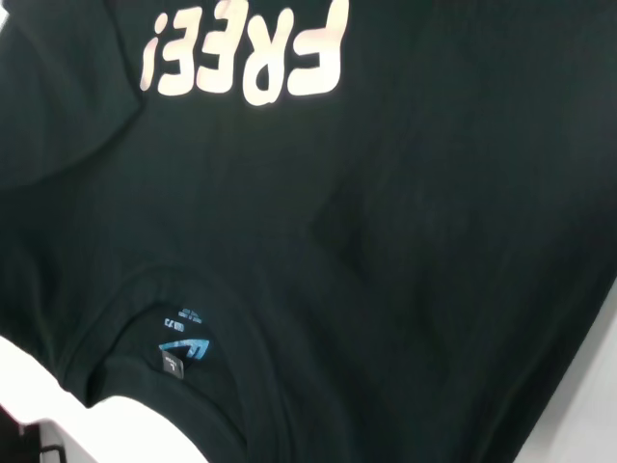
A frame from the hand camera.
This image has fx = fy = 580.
**Question:** Depth-wise, which is further back, the spot at (x=195, y=200) or the spot at (x=509, y=449)?
**Answer:** the spot at (x=195, y=200)

**Question:** Depth-wise, which is further back, the spot at (x=215, y=186) or the spot at (x=329, y=178)?
**Answer:** the spot at (x=215, y=186)

**Question:** what depth is the spot at (x=184, y=177) at
(in m)
**Answer:** 0.351 m

**Question:** Determine whether the spot at (x=267, y=137) is located at a distance greater than 0.6 m from the camera.
**Answer:** no

**Question:** If you stretched a string from the spot at (x=184, y=177) straight to the spot at (x=509, y=449), how long would it be in m?
**Answer:** 0.228 m

**Question:** dist the spot at (x=267, y=137) to the spot at (x=215, y=186) in m?
**Answer:** 0.047 m

**Question:** What's the camera depth reading for the spot at (x=254, y=235) in m?
**Answer:** 0.316 m

**Question:** Estimate, in the real 3D scene, the distance from the spot at (x=329, y=178) to the spot at (x=254, y=235). (in m)
**Answer:** 0.057 m

